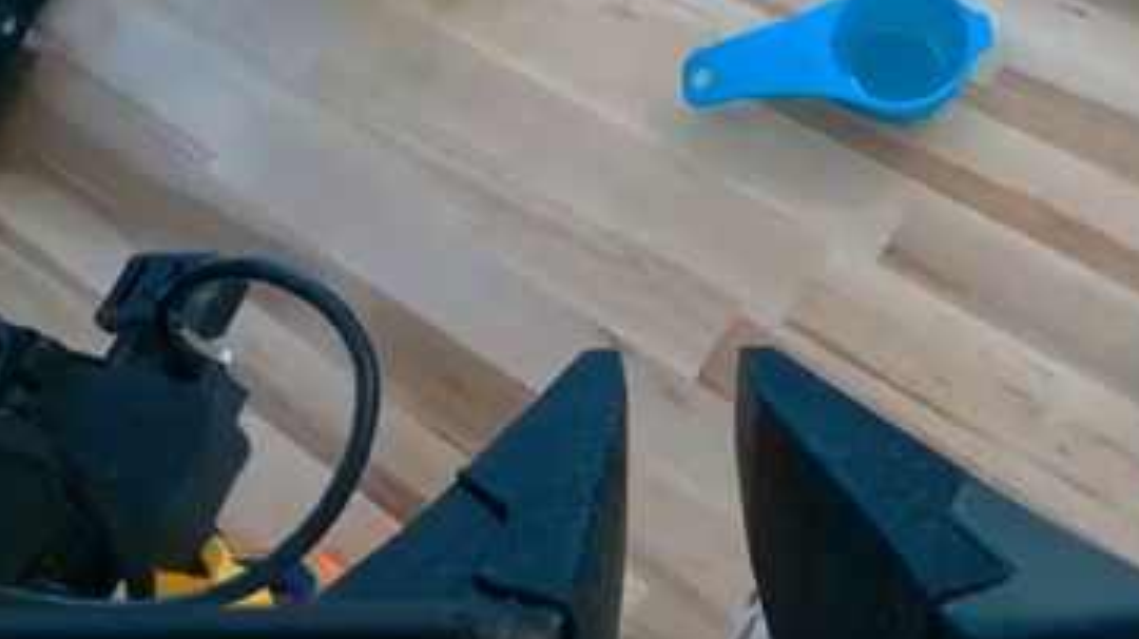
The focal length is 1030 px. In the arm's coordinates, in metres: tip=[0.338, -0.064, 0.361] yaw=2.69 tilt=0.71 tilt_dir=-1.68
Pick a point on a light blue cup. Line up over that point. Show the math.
Light blue cup: at (877, 52)
Going straight down, the gripper lands at: (854, 503)
Error right in the picture ≈ 0.027 m
Error up in the picture ≈ 0.204 m
Picture right, in the arm's axes = (cos(yaw), sin(yaw)) = (cos(2.69), sin(2.69)) = (-0.900, 0.436)
Picture up, in the arm's axes = (-sin(yaw), cos(yaw)) = (-0.436, -0.900)
Move = error right × picture right + error up × picture up = 0.027 × (-0.900, 0.436) + 0.204 × (-0.436, -0.900) = (-0.113, -0.172) m
New position = tip + move = (0.338, -0.064) + (-0.113, -0.172) = (0.225, -0.236) m
Length of the move = √((-0.113)² + (-0.172)²) = 0.206 m
Already lined up (within 0.02 m)? 0.206 ≥ 0.02, so no
